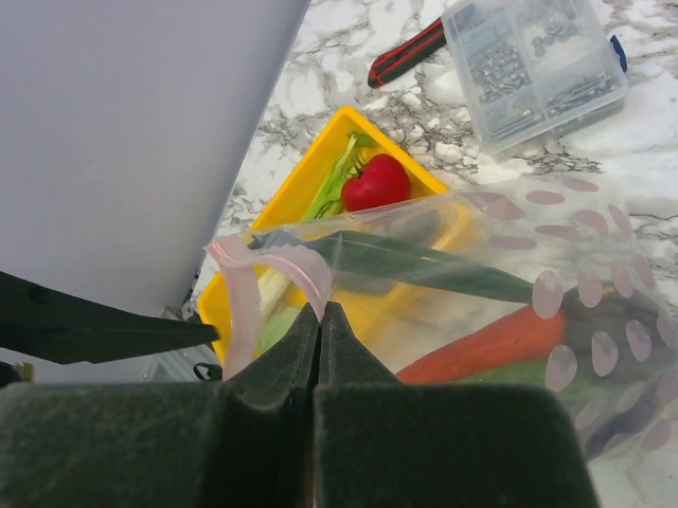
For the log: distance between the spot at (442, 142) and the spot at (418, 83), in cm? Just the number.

10.1

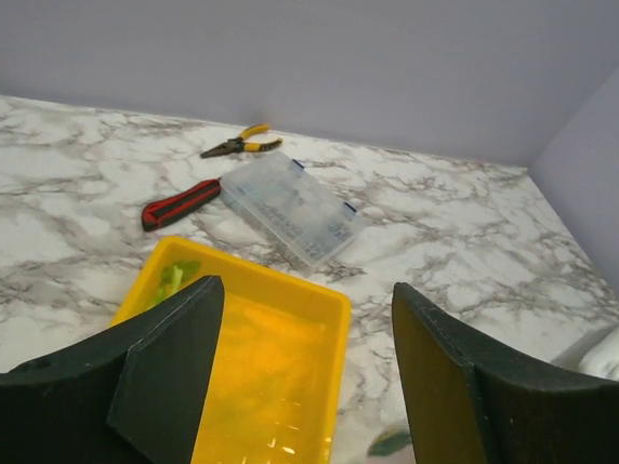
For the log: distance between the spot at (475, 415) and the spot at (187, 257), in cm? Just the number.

48.9

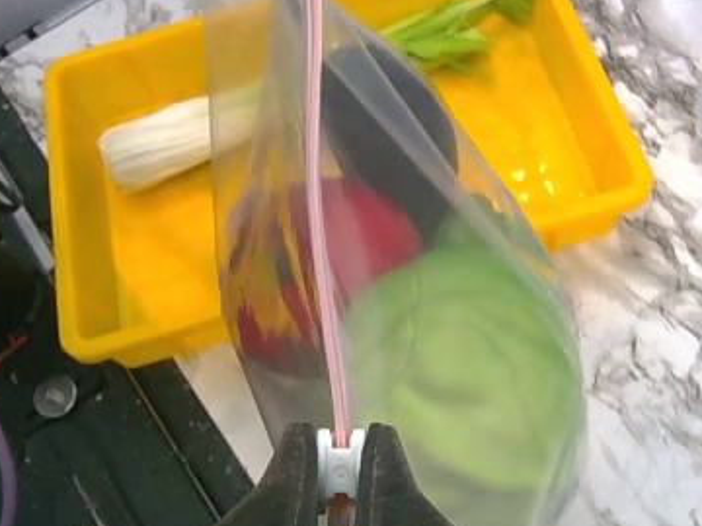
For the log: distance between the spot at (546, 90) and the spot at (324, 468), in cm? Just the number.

50.2

